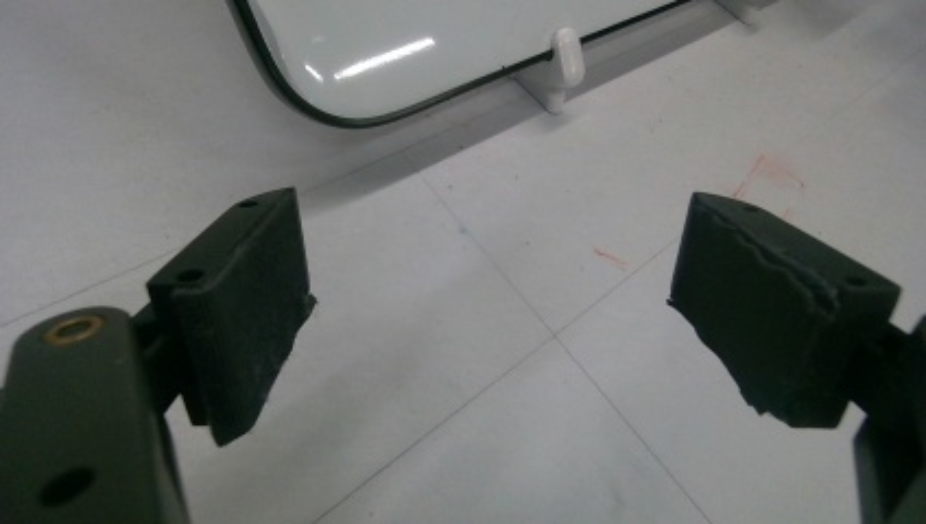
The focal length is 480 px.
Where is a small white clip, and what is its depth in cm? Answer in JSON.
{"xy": [551, 77], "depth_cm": 20.2}
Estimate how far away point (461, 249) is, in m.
0.172
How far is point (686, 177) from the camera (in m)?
0.213
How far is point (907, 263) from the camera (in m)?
0.213
